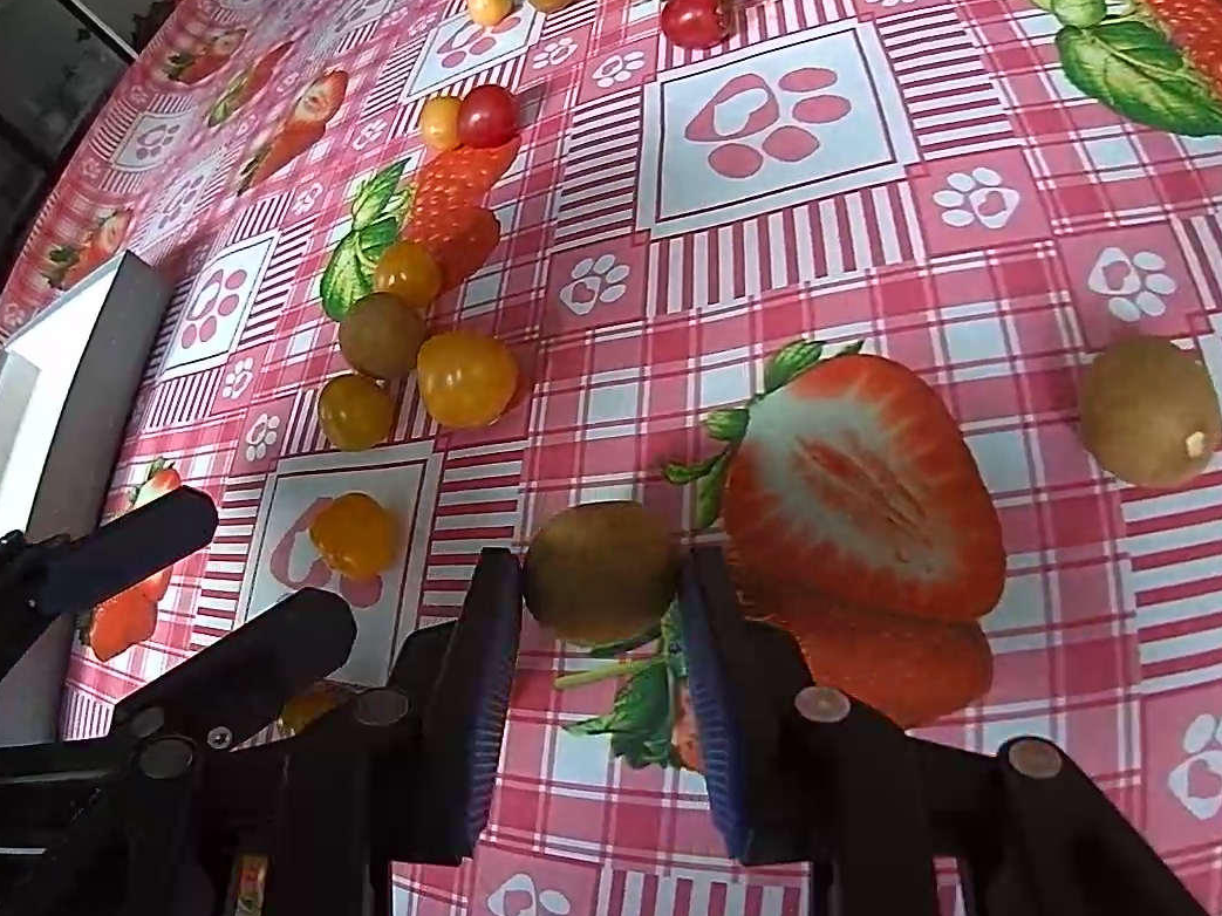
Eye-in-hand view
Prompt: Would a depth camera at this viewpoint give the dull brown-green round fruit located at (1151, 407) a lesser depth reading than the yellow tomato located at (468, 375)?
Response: Yes

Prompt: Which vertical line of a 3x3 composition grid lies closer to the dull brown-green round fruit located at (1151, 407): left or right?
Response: Right

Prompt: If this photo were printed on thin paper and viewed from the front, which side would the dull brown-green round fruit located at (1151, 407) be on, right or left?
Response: Right

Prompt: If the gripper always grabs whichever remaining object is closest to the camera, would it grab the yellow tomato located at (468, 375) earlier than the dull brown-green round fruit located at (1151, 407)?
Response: No

